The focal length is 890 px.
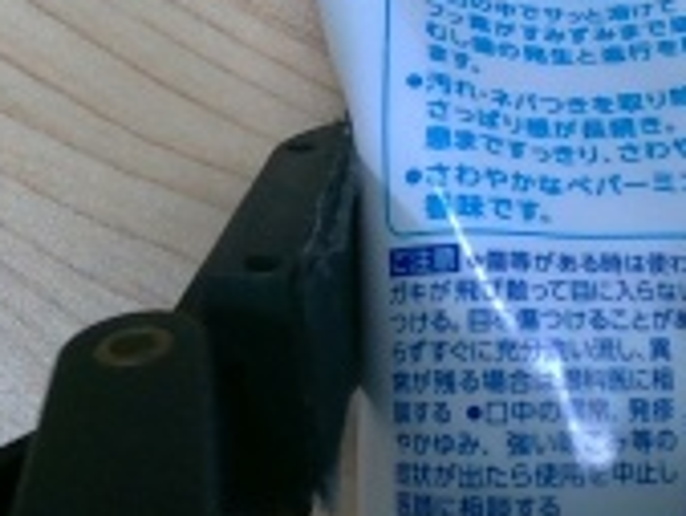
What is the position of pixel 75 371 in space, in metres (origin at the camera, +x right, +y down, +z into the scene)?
(-0.018, 0.008, 0.067)

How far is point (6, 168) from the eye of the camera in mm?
114

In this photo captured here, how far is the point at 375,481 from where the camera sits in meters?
0.077

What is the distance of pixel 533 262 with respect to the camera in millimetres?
73

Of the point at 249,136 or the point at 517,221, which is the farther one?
the point at 249,136

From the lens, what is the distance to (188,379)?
0.065 metres

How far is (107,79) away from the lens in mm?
113

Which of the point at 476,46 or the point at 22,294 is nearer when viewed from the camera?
the point at 476,46

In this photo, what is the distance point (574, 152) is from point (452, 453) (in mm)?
28

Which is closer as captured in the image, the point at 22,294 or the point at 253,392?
the point at 253,392

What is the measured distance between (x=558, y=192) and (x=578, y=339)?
0.042 feet

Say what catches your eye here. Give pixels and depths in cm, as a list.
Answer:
- white toothpaste tube (566, 229): 7.4 cm

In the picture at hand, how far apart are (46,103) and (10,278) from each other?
0.85 inches

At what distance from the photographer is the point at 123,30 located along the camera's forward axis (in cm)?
11.3

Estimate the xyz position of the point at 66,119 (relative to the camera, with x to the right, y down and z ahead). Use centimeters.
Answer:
(-3.3, -1.7, 11.4)

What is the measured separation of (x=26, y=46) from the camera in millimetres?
114

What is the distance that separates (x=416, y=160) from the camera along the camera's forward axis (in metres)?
0.078
